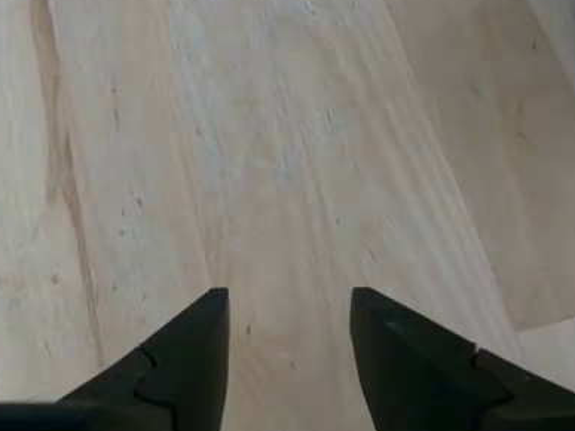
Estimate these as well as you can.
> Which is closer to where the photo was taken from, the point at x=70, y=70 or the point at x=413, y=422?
the point at x=413, y=422
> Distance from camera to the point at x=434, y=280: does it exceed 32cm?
nope
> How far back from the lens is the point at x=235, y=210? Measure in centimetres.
17.7cm
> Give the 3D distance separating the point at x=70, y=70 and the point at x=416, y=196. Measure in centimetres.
15.4cm
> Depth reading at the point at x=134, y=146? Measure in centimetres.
18.9cm
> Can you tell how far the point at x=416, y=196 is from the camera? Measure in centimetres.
17.1cm
